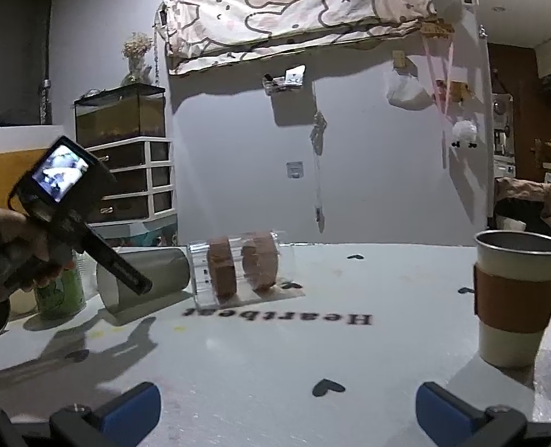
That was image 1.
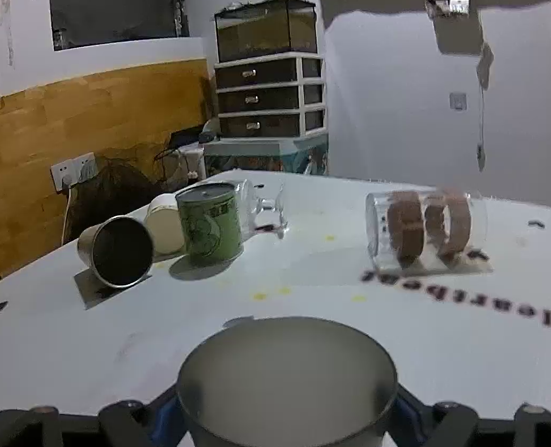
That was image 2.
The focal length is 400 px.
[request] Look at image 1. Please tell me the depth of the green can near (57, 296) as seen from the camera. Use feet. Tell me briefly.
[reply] Depth: 1.5 ft.
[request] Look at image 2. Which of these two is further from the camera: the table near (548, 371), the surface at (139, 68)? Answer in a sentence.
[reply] The surface at (139, 68) sits farther back.
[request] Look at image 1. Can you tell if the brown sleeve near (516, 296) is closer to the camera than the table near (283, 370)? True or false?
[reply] true
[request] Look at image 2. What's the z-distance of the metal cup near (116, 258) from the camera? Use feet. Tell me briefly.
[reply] Maybe 1.5 ft.
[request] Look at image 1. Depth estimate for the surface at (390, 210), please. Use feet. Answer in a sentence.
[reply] That's 4.3 ft.
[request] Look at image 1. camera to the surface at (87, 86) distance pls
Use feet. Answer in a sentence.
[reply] I'd estimate 5.0 ft.
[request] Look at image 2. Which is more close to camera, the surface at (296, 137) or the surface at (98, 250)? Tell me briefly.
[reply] Closer: the surface at (98, 250)
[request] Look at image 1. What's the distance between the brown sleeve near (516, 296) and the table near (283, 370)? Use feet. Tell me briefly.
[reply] approx 0.7 ft
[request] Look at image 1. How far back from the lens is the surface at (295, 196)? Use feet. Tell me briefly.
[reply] 4.5 ft from the camera.
